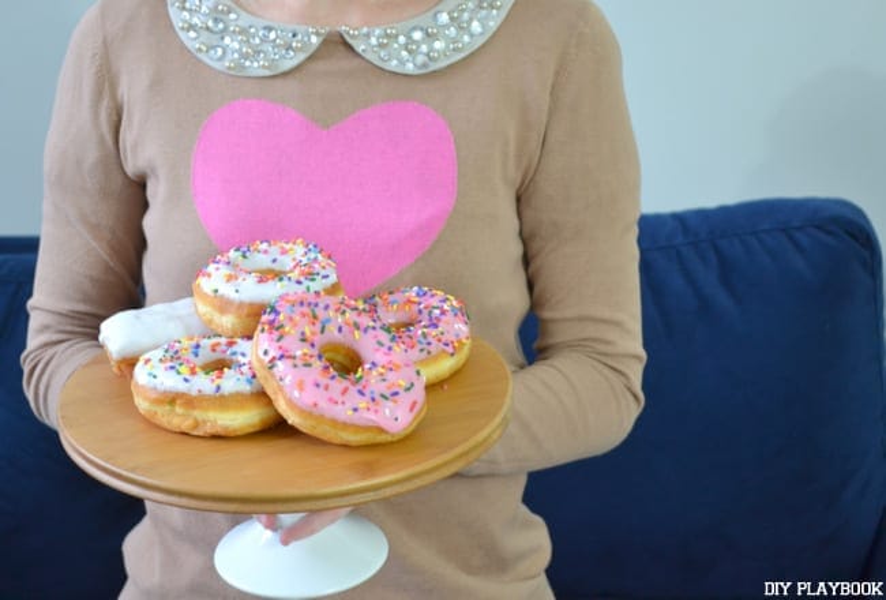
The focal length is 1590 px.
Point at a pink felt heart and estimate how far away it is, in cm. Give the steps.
Position in the image: (329, 182)
Opposite edges: (192, 168), (454, 195)
Span in pixels = √((454 - 192)² + (195 - 168)²) = 263 px
Actual span ≈ 20.2 cm
Distance = focal length · actual span / span in pixels = 1590 · 20.2 / 263 = 122.1 cm
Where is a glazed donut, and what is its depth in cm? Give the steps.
Position in the image: (335, 371)
Opposite edges: (262, 315), (412, 428)
Span in pixels = √((412 - 262)² + (428 - 315)²) = 188 px
Actual span ≈ 11.9 cm
Distance = focal length · actual span / span in pixels = 1590 · 11.9 / 188 = 100.6 cm
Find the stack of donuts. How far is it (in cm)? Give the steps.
Position in the image: (286, 351)
Opposite edges: (101, 342), (469, 351)
Span in pixels = √((469 - 101)² + (351 - 342)²) = 368 px
Actual span ≈ 24.2 cm
Distance = focal length · actual span / span in pixels = 1590 · 24.2 / 368 = 104.6 cm
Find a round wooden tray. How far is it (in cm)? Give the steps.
Position in the image: (280, 449)
Opposite edges: (71, 457), (500, 432)
Span in pixels = √((500 - 71)² + (457 - 432)²) = 430 px
Actual span ≈ 26.2 cm
Distance = focal length · actual span / span in pixels = 1590 · 26.2 / 430 = 96.9 cm
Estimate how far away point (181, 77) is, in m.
1.24
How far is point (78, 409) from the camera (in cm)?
102.8
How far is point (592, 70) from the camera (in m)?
1.24
